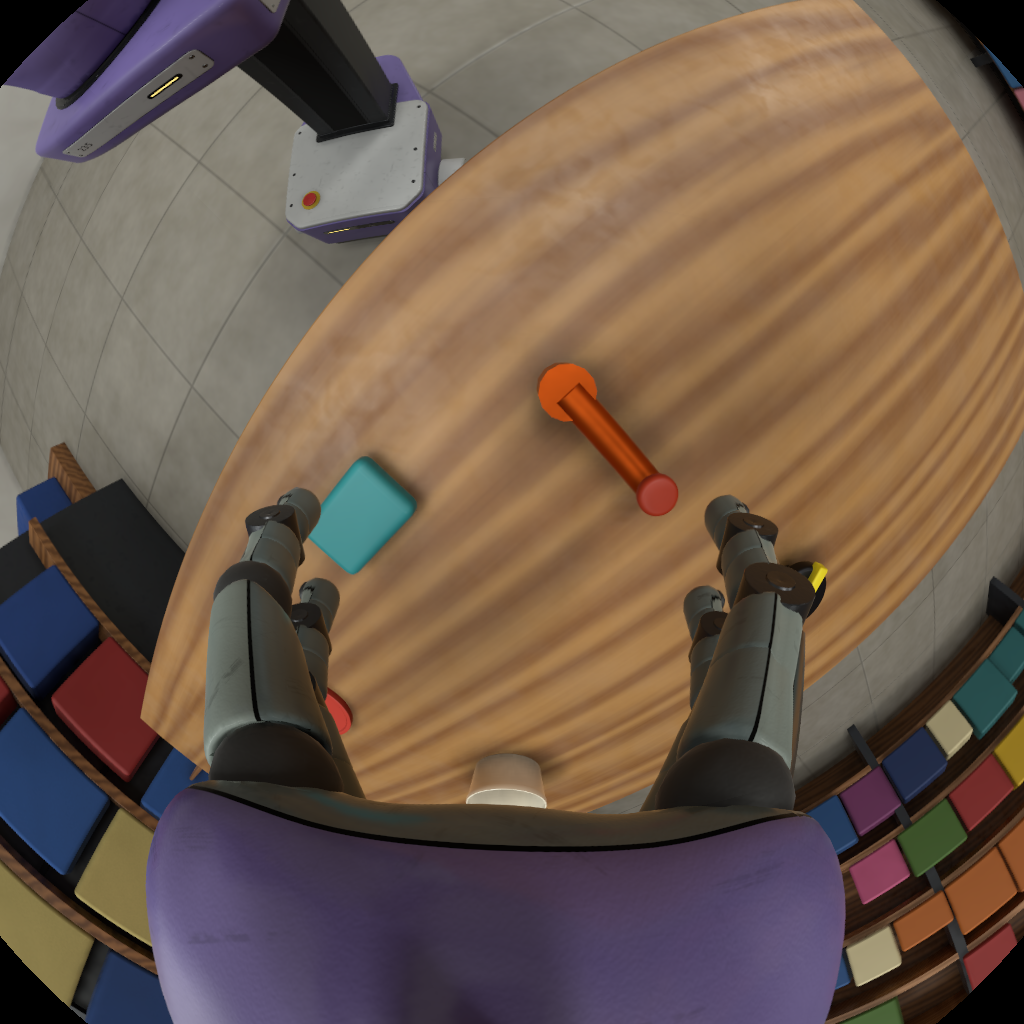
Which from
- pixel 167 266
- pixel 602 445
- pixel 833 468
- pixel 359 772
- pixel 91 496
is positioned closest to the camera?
pixel 602 445

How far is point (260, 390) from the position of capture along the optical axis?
1029 millimetres

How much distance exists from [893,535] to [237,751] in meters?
0.54

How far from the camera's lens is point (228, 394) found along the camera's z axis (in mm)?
1031

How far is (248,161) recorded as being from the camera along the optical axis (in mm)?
720

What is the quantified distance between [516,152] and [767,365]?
9.67 inches

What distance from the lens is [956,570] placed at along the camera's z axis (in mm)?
1235

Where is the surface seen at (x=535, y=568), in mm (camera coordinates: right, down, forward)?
(19, 46, 327)

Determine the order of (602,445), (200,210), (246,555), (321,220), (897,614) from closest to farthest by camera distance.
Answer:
(246,555), (602,445), (321,220), (200,210), (897,614)

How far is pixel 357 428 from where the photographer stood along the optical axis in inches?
11.20

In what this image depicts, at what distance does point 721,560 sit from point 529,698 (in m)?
0.34

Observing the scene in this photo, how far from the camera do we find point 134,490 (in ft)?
3.84

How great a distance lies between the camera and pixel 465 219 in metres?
0.22

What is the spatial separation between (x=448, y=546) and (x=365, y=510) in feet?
0.24

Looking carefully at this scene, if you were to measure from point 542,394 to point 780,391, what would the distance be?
20.0 centimetres

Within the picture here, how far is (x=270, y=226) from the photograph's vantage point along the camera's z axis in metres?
0.83

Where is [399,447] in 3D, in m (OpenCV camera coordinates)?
(-0.084, -0.048, 0.290)

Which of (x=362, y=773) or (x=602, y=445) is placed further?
(x=362, y=773)

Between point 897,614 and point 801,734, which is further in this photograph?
point 801,734

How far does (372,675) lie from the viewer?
1.264ft

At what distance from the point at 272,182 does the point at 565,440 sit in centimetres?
130.8

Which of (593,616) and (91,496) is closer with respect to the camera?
(593,616)

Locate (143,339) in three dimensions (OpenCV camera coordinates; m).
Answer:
(-1.363, -0.638, 0.934)
